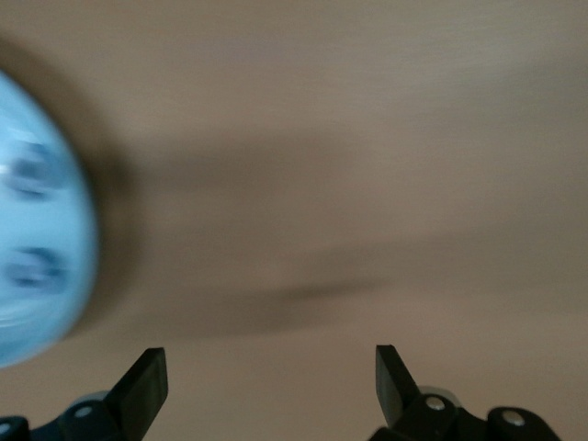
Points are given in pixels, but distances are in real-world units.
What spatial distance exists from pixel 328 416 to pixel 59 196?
0.767 ft

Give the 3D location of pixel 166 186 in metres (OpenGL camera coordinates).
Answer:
(-0.078, 0.022, -0.214)

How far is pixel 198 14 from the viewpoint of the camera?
18.4 cm

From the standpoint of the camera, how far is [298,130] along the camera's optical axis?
0.646ft

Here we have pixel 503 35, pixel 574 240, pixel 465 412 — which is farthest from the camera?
pixel 574 240

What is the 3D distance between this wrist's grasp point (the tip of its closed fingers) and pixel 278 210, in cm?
8.2

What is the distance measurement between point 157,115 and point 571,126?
0.730ft

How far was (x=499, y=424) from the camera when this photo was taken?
9.3 centimetres

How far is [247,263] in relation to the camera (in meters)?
0.225

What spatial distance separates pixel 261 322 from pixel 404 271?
3.88 inches

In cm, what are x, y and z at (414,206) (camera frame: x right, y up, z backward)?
(6.8, 0.9, -20.3)

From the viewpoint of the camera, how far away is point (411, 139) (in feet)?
0.632

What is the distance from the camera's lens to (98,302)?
244 mm

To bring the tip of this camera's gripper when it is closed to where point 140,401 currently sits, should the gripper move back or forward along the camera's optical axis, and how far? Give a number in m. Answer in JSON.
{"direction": "back", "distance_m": 0.042}

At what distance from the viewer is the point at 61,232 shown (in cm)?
22.3

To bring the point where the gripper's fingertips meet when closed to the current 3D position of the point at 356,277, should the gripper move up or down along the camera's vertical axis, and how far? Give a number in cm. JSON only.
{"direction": "up", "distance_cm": 2.5}

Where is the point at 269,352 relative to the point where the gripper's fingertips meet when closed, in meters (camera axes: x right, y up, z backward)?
(-0.007, -0.030, -0.080)

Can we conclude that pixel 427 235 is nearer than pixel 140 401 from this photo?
No

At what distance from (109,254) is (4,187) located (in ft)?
0.241

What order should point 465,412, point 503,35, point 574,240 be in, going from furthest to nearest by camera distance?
1. point 574,240
2. point 503,35
3. point 465,412

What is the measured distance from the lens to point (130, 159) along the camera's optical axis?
0.692 ft

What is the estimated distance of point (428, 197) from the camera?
20.1 centimetres

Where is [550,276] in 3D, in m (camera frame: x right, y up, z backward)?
(0.150, -0.032, -0.208)

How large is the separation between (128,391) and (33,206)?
166 mm

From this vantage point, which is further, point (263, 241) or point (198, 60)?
point (263, 241)

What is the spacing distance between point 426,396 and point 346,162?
12.7cm
